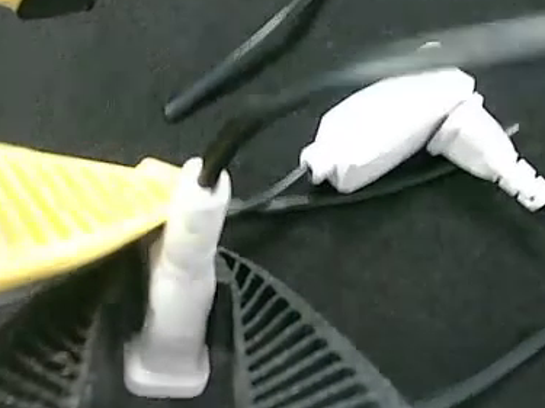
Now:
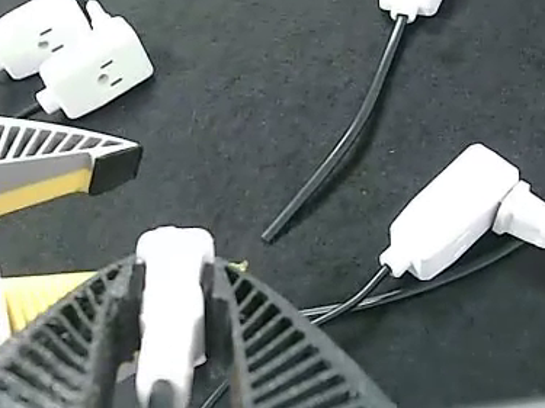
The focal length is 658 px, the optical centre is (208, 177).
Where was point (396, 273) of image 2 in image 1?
[315, 179]
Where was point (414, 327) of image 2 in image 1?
[322, 240]
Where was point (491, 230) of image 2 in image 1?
[426, 148]
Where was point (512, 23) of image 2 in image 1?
out of view
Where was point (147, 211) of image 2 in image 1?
[25, 54]
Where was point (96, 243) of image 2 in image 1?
out of view
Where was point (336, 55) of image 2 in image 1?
out of view
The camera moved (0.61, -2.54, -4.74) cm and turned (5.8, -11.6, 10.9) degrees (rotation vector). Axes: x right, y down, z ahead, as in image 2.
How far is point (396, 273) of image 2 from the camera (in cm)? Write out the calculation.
Match in image 1: (315, 179)
Lens distortion: small
Without the rotation = (315, 179) rotated by (-5.8, 11.6, -10.9) degrees = (463, 213)
Disparity in x = 463 - 396 = 67 px
Pixels from centre = 463 - 208 = 255 px
Depth = (focal length * move right - pixels from centre * move ahead) / disparity = (658 * 0.61 - 255 * (-4.74)) / 67 = (401.38 - (-1208.7)) / 67 = 1610.08 / 67 = 24.0 cm
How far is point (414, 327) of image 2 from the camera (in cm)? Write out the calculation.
Match in image 1: (322, 240)
Lens distortion: small
Without the rotation = (322, 240) rotated by (-5.8, 11.6, -10.9) degrees = (486, 276)
Disparity in x = 486 - 414 = 72 px
Pixels from centre = 486 - 208 = 278 px
Depth = (focal length * move right - pixels from centre * move ahead) / disparity = (658 * 0.61 - 278 * (-4.74)) / 72 = (401.38 - (-1317.72)) / 72 = 1719.1 / 72 = 23.9 cm
